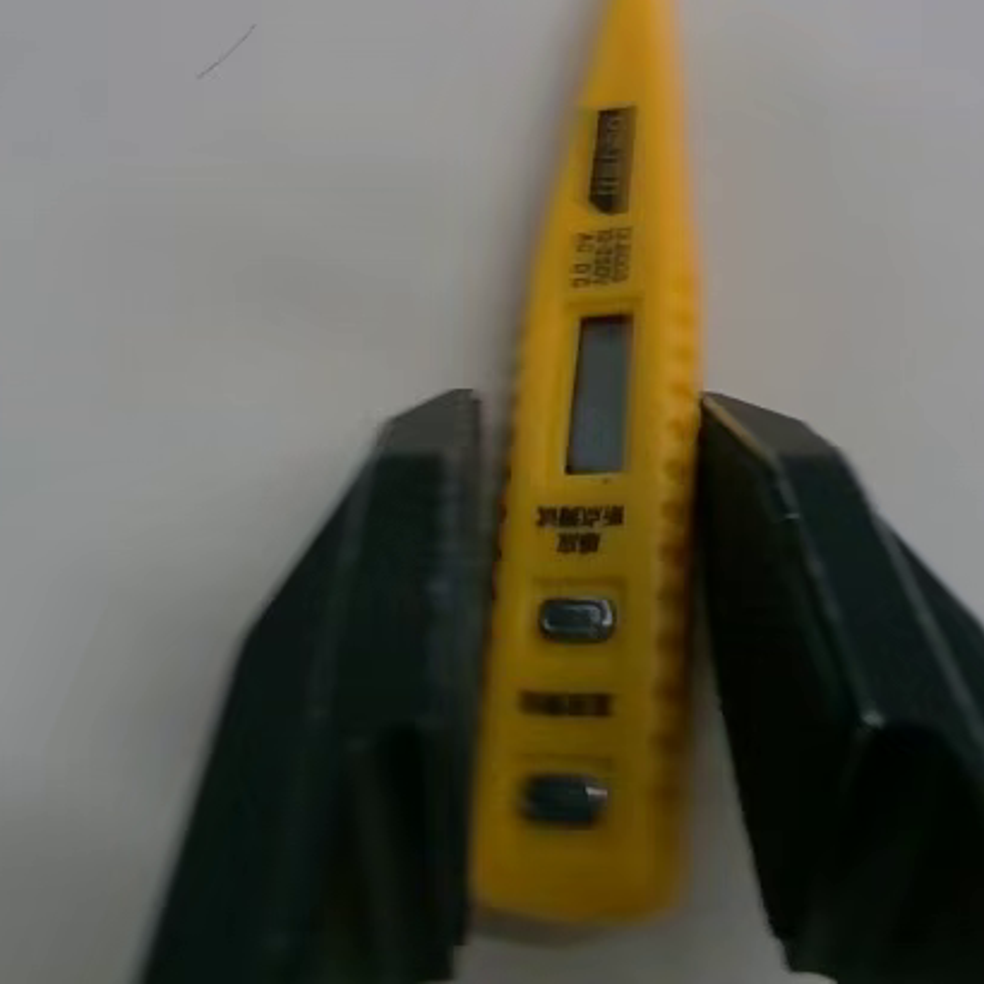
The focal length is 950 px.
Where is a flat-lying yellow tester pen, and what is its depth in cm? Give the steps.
Position in the image: (606, 435)
Edge pixels: (517, 395), (697, 403)
Apparent span = sqrt((697 - 517)^2 + (403 - 395)^2) = 180 px
Real span ≈ 1.8 cm
Depth = focal length * real span / apparent span = 950 * 1.8 / 180 = 9.5 cm
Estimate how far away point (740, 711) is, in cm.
7.7
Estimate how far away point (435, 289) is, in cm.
10.8
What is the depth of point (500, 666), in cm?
8.2
